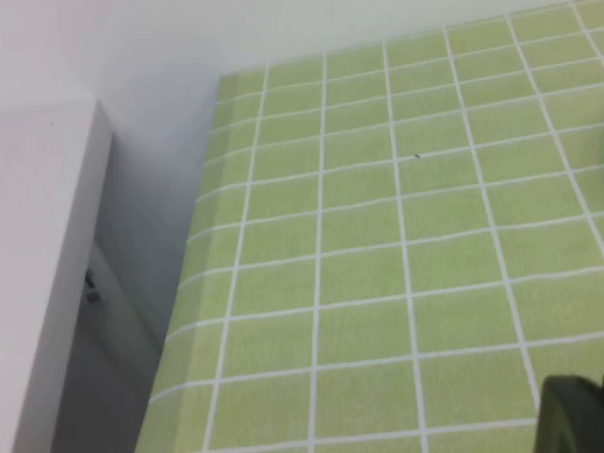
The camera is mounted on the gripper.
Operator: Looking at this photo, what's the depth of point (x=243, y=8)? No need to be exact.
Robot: 52 centimetres
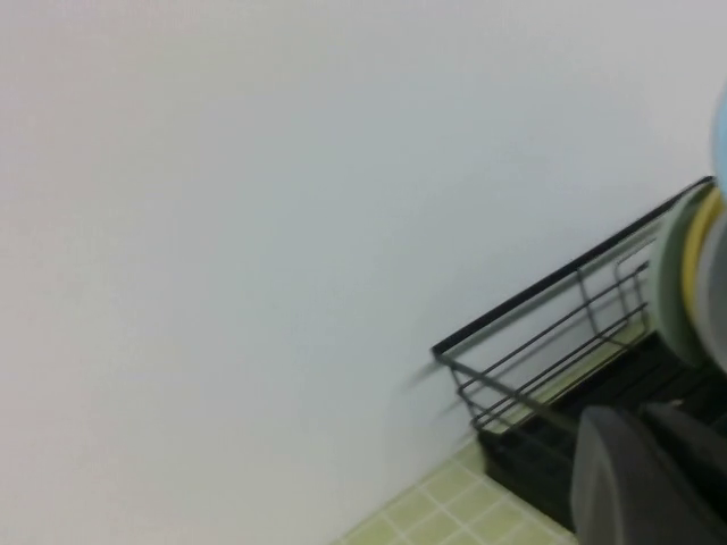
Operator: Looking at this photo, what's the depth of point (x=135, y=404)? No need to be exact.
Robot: 53 centimetres
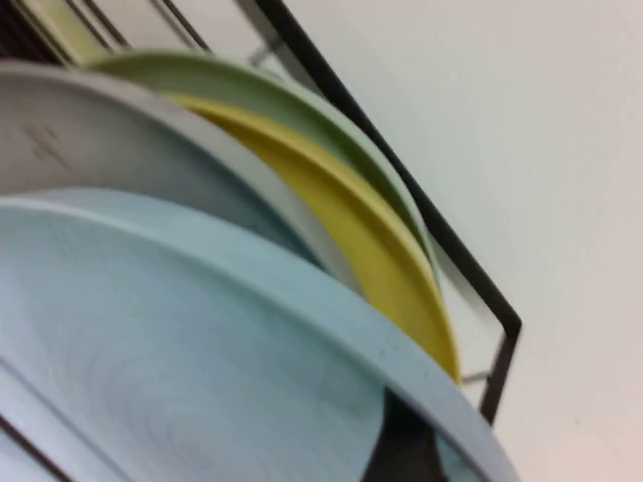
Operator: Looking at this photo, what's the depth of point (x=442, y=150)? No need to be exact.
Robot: 28 centimetres
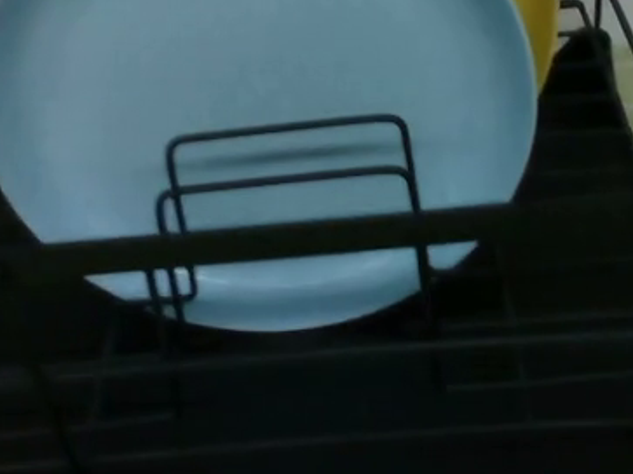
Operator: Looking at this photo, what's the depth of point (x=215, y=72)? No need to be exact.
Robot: 37 centimetres
